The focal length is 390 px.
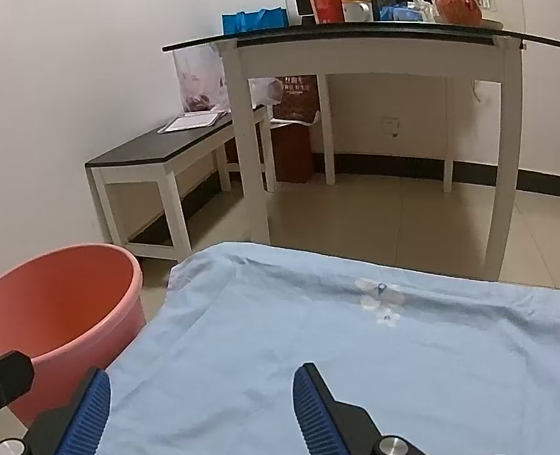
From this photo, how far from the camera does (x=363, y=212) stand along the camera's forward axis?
1650 millimetres

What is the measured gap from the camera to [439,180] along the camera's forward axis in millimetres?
1904

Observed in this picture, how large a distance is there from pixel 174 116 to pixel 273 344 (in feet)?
4.848

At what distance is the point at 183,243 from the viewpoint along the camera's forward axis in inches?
45.73

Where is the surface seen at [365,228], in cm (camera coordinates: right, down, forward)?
(34.0, -0.2, 153.4)

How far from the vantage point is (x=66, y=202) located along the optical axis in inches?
41.27

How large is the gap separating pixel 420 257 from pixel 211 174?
3.634ft

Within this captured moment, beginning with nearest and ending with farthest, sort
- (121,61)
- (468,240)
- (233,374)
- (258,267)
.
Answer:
(233,374), (258,267), (121,61), (468,240)

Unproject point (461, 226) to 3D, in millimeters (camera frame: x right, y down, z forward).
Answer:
(753, -21, 1491)

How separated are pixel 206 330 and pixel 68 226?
931 mm

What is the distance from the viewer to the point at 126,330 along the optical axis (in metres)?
0.322

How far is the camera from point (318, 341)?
322 millimetres

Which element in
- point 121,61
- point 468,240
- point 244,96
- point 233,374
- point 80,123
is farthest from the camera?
point 468,240

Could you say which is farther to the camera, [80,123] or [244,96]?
[80,123]

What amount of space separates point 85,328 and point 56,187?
0.717 m

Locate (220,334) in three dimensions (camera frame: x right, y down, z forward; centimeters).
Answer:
(-5.2, 9.5, 33.4)

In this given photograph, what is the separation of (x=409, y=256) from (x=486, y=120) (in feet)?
3.084

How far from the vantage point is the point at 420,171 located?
1.917 meters

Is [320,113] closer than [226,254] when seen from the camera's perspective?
No

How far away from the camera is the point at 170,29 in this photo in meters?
1.504

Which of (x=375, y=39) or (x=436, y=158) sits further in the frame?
(x=436, y=158)

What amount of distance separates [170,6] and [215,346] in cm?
163.7

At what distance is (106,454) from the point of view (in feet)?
0.717
